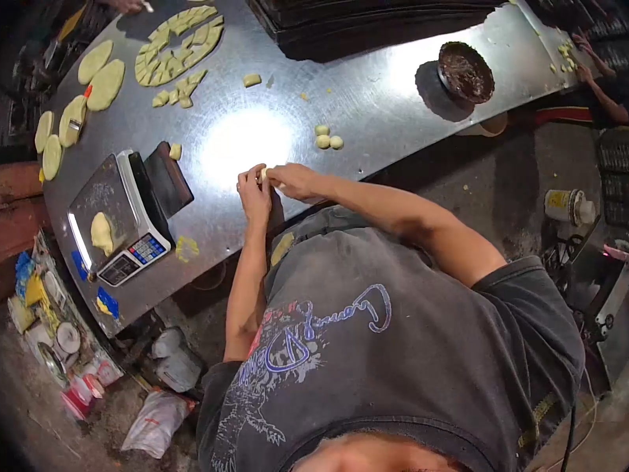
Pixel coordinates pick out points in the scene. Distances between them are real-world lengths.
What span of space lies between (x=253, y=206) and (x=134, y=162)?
0.471 metres

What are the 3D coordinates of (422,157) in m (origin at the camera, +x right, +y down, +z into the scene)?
(0.693, -0.514, 1.404)

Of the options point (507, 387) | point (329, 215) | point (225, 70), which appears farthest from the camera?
point (225, 70)

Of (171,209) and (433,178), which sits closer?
(171,209)

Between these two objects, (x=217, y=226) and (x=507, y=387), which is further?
(x=217, y=226)

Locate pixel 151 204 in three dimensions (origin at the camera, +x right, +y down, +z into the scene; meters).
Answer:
(-0.492, -0.095, 0.603)

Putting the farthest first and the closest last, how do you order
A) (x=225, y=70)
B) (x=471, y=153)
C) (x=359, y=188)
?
(x=471, y=153) > (x=225, y=70) > (x=359, y=188)

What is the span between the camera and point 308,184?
0.490 metres

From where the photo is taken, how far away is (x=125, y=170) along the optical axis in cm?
50.4

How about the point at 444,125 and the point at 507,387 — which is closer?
the point at 507,387

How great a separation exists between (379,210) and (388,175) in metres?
1.172

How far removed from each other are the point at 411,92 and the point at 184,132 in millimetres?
643

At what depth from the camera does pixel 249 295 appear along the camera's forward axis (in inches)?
16.73

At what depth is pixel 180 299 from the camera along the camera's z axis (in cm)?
157.2

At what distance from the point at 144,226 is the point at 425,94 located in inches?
33.90

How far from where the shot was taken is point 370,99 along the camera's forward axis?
1.838ft

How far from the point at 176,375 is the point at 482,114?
85.50 inches

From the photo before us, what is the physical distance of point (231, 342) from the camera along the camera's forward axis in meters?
0.359

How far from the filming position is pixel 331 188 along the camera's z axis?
1.472 ft

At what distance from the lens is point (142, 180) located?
586 mm

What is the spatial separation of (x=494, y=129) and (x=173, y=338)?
7.777ft

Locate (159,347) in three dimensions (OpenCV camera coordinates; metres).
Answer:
(-1.064, 0.735, 1.253)

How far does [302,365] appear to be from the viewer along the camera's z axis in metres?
0.187
